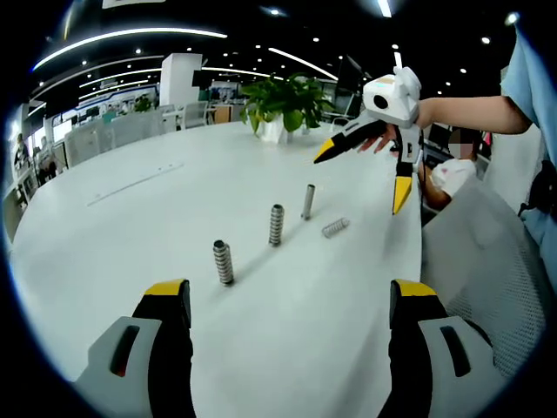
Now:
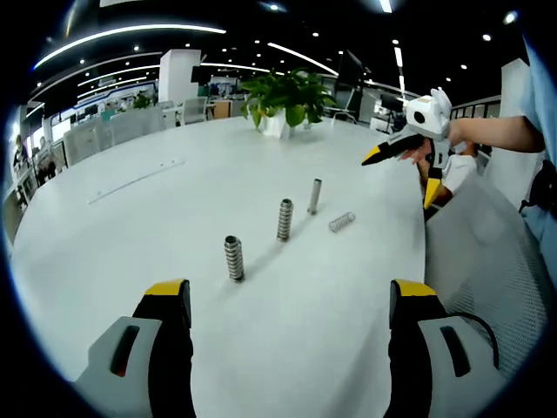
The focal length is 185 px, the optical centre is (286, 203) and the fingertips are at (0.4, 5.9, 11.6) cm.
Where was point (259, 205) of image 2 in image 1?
[255, 209]
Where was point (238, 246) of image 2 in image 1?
[227, 250]
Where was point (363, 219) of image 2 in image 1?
[357, 225]
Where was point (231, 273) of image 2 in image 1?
[221, 277]
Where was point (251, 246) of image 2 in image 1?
[243, 250]
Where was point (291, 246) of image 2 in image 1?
[284, 250]
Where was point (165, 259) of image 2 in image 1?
[160, 261]
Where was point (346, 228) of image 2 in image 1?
[340, 234]
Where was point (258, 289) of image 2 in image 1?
[252, 292]
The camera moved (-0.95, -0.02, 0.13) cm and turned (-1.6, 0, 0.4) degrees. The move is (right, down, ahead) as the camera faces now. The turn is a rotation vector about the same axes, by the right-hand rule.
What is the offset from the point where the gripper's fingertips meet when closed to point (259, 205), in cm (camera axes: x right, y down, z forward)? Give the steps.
Match in image 1: (255, 209)
Lens distortion: small
Corrected for the turn = (255, 209) rotated by (1.6, 0, -0.4) degrees = (255, 204)
Parallax in x = 255 - 259 = -4 px, too small to triangulate
Estimated depth: about 30.0 cm
Right of the camera = (x - centre x) * depth / focal length = (259 - 286) * 30.0 / 185 = -4.4 cm
Down from the camera = (y - centre y) * depth / focal length = (205 - 203) * 30.0 / 185 = 0.3 cm
Offset = (right, down, depth) - fingertips = (-4.4, 0.3, 30.0) - (0.4, 5.9, 11.6) = (-4.8, -5.6, 18.4) cm
Would the fingertips close on that exact spot? no
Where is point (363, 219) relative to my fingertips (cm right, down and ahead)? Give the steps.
Match in image 1: (357, 225)
Lens distortion: small
Corrected for the turn = (357, 225) rotated by (1.6, 0, -0.4) degrees = (357, 219)
Parallax in x = 357 - 363 = -6 px, too small to triangulate
Estimated depth: about 29.2 cm
Right of the camera: about 12.9 cm
Down from the camera: about 2.8 cm
Offset = (right, down, depth) - fingertips = (12.9, 2.8, 29.2) - (0.4, 5.9, 11.6) = (12.5, -3.1, 17.6) cm
Would the fingertips close on that exact spot? no
